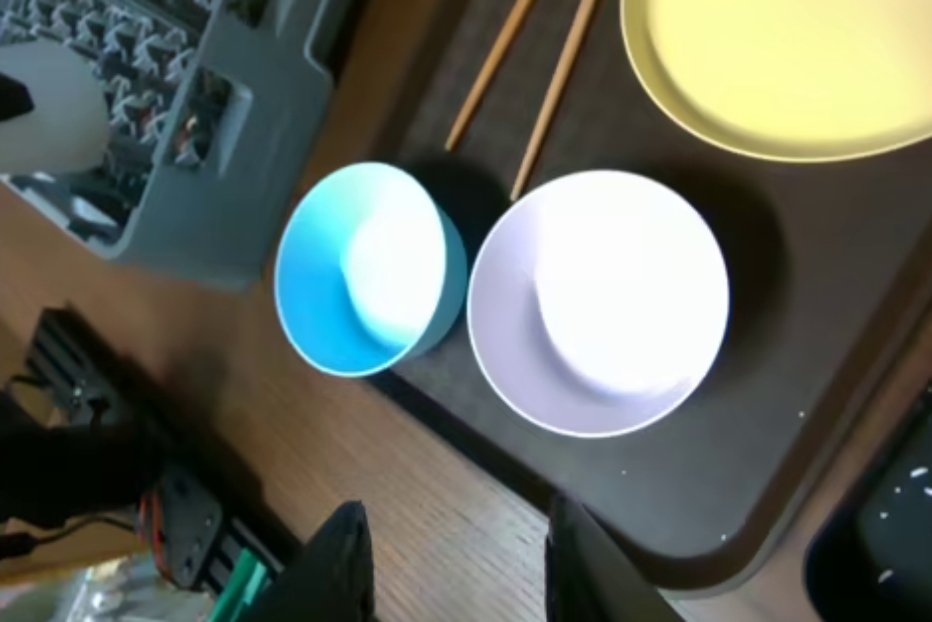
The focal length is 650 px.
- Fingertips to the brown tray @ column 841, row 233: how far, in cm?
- ~26.1 cm
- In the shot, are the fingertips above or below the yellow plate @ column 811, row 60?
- Below
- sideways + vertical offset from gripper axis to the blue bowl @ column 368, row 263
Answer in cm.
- Left by 5.1 cm, down by 6.7 cm
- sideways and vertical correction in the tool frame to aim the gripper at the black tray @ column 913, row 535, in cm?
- Right by 18.6 cm, down by 11.4 cm
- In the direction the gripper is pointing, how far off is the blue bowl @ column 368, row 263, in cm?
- ~31.3 cm
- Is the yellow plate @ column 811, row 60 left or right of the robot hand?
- Right
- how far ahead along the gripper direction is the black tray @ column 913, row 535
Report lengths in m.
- ~0.126 m
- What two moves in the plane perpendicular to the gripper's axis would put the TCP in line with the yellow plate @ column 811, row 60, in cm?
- Right by 16.4 cm, up by 5.7 cm
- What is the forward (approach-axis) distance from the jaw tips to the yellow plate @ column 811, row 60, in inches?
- ~9.5 in
